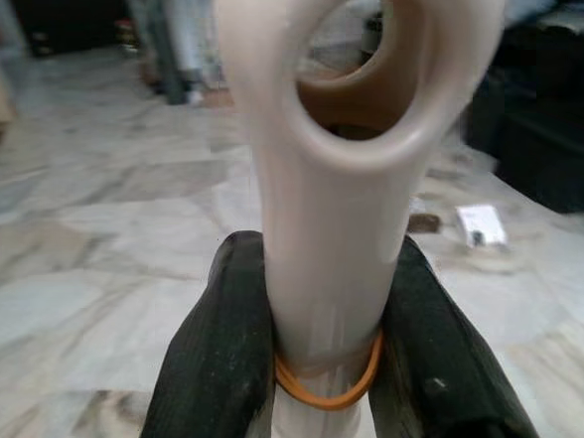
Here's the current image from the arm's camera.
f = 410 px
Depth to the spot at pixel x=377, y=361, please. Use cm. 7.1cm.
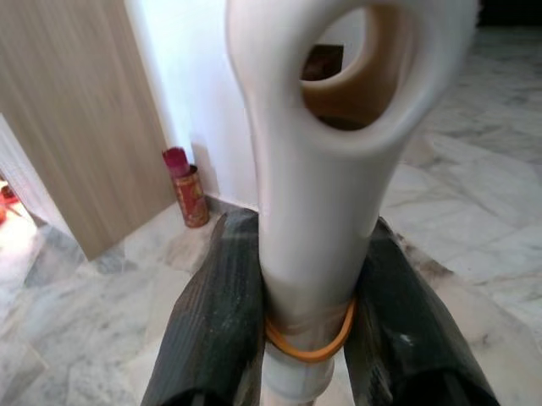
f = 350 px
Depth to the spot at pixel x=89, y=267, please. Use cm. 118.5cm.
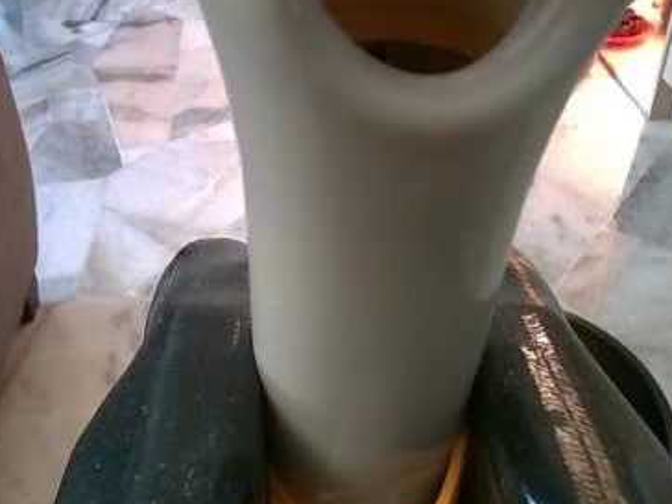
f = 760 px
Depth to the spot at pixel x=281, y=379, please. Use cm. 6.2cm.
